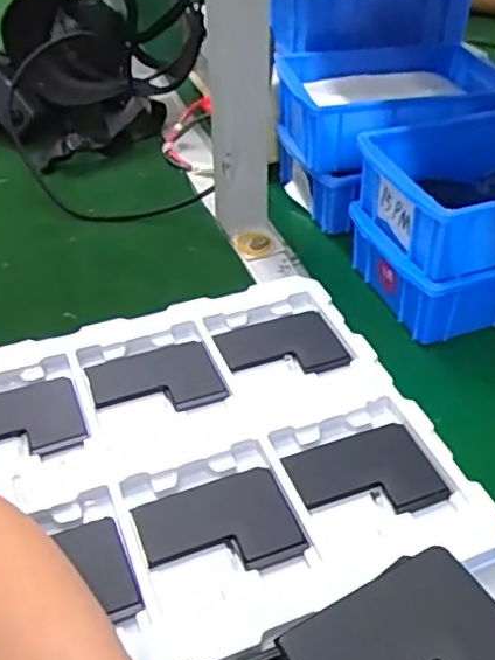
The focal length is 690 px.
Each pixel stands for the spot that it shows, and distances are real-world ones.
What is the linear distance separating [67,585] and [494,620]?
0.188 m

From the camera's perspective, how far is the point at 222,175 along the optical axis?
62.7cm

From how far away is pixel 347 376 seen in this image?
0.508 metres

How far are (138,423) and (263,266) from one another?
0.754 ft

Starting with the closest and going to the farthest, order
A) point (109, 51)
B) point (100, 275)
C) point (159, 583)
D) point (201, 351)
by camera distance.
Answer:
point (159, 583) → point (201, 351) → point (100, 275) → point (109, 51)

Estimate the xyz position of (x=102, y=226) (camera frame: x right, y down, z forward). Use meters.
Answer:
(-0.144, -0.102, 0.686)

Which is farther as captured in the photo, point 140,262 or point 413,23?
point 413,23

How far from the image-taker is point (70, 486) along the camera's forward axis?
0.425m

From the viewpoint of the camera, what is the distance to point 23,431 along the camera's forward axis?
0.465 metres

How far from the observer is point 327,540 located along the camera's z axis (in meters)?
0.401

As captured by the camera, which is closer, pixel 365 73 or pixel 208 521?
pixel 208 521

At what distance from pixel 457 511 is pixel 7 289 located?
413 millimetres

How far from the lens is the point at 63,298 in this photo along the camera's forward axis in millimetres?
588

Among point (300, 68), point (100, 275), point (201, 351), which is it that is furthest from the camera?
point (300, 68)

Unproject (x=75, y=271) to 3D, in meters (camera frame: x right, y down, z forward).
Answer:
(-0.154, -0.052, 0.619)

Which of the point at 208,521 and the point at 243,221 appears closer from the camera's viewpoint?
the point at 208,521

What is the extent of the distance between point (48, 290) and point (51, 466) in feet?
0.670

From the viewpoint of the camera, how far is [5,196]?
73.6cm

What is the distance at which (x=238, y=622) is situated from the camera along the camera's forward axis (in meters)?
0.360

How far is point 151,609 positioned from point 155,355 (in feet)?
0.685

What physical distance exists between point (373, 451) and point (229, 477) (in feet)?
0.322

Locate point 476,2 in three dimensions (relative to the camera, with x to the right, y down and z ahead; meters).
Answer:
(0.379, -0.539, 1.152)

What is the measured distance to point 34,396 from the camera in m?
0.491
